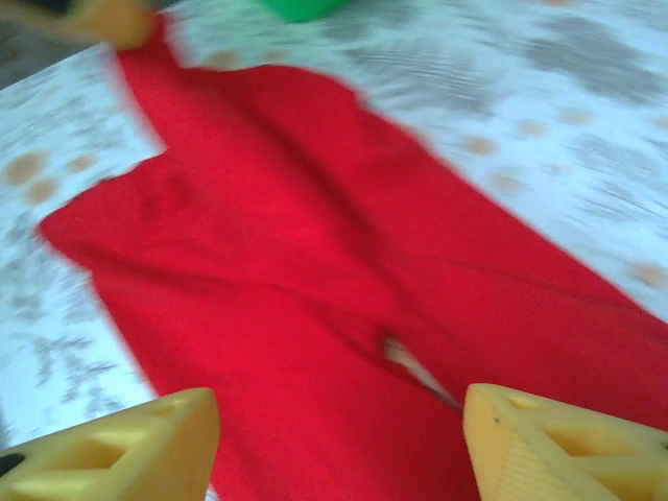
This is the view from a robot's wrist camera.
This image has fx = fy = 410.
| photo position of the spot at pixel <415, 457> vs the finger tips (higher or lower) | lower |
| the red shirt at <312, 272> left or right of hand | left |
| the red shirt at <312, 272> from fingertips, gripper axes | left: 1.5 cm / down: 4.8 cm / forward: 15.5 cm |
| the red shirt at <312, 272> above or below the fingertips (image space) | above |
